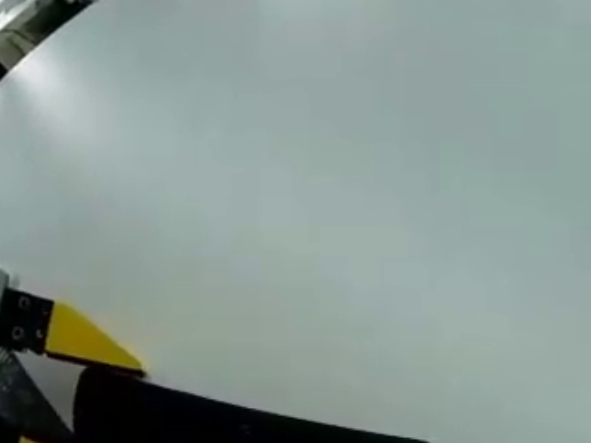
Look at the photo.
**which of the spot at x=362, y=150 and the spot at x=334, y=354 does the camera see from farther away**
the spot at x=362, y=150

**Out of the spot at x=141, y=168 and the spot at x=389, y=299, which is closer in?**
the spot at x=389, y=299

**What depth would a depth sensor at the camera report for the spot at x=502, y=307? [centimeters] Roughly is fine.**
about 14 centimetres

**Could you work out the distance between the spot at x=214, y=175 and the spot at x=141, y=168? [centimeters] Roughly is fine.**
about 6 centimetres

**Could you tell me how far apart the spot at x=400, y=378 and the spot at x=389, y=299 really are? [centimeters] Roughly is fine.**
about 3 centimetres

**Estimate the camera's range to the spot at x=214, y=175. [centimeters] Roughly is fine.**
about 22 centimetres

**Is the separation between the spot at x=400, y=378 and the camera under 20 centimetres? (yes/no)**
yes

